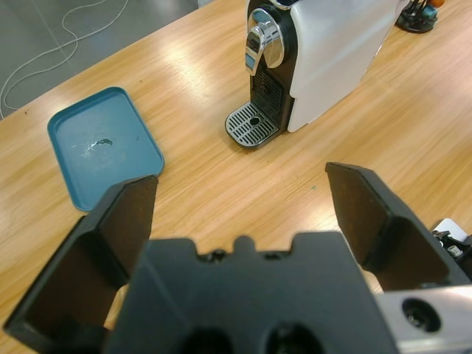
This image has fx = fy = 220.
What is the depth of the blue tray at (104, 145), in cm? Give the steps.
Actual size: about 17.0 cm
Edge pixels: (60, 168), (143, 124)
Apparent size = sqrt((143 - 60)^2 + (168 - 124)^2) = 94 px
Depth = focal length * actual size / apparent size = 220 * 17.0 / 94 = 39.8 cm
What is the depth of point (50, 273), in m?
0.058
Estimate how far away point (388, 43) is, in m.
0.483
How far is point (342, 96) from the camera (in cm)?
42.6
